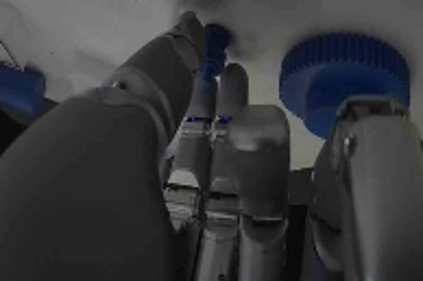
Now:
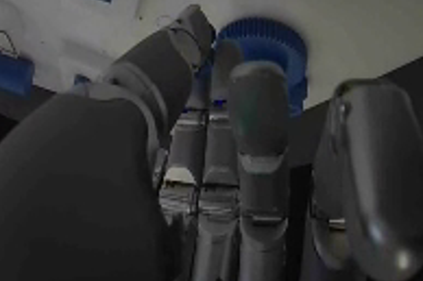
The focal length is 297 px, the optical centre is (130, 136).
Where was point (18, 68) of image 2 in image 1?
[25, 81]
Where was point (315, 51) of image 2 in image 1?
[420, 84]
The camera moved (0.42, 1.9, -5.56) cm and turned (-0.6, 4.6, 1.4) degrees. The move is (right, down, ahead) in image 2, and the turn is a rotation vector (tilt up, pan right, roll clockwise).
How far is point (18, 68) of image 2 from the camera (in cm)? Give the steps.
Match in image 1: (25, 81)
Lens distortion: too large to triangulate
Estimated depth ≈ 30.0 cm
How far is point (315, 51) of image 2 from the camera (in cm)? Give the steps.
Match in image 1: (420, 84)
Lens distortion: too large to triangulate
Estimated depth ≈ 15.0 cm
